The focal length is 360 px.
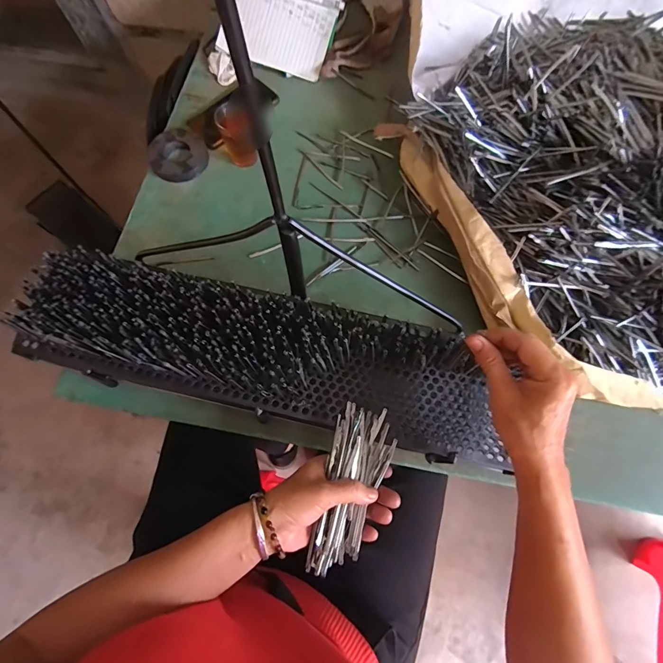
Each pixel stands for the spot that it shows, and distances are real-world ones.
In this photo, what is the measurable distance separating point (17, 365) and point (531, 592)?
4.601ft

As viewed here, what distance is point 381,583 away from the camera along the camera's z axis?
45.9cm

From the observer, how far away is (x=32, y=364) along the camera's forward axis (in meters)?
1.093

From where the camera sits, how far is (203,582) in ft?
1.041

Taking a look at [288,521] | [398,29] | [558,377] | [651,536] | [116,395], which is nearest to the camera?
[558,377]

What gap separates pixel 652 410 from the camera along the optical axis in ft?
1.588

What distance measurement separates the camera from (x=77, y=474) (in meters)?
1.059

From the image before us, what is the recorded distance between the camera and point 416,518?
0.515 m

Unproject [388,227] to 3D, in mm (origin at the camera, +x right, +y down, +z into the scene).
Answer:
(92, -168, 579)

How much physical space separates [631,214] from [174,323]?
1.841 ft

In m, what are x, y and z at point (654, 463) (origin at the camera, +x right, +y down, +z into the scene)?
(0.419, 0.171, 0.466)

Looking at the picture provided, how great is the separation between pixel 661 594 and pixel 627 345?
2.869 feet

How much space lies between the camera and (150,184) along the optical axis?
0.596 meters

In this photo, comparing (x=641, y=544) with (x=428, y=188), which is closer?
(x=428, y=188)

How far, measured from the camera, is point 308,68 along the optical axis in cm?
68.0

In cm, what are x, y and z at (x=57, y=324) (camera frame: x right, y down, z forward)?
(-29.9, -0.8, 39.2)

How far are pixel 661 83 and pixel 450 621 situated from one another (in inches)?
46.94

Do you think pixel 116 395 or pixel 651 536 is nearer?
pixel 116 395

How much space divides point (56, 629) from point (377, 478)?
295mm

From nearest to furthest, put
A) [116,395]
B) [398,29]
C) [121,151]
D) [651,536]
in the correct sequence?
[116,395] → [398,29] → [651,536] → [121,151]

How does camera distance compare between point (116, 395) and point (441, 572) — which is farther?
point (441, 572)

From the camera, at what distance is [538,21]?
2.381 ft

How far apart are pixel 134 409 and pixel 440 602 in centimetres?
95.6
